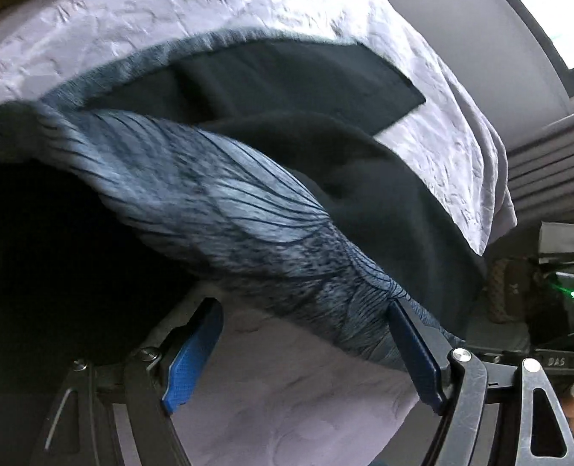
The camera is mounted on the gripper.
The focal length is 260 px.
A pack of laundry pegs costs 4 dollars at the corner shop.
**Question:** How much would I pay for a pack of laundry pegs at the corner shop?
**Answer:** A pack of laundry pegs costs 4 dollars.

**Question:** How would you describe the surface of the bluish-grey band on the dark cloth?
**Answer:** Mottled and gathered into fine wrinkles

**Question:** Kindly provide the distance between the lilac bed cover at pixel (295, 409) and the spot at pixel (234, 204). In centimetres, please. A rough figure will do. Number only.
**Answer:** 13

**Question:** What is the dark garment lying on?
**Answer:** A pale, patterned fabric cover

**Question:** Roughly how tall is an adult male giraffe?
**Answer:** About 5 to 5.5 metres

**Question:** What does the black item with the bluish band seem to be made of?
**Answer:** Soft, stretchy fabric

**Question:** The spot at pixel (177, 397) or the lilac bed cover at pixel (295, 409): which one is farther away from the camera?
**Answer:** lilac bed cover at pixel (295, 409)

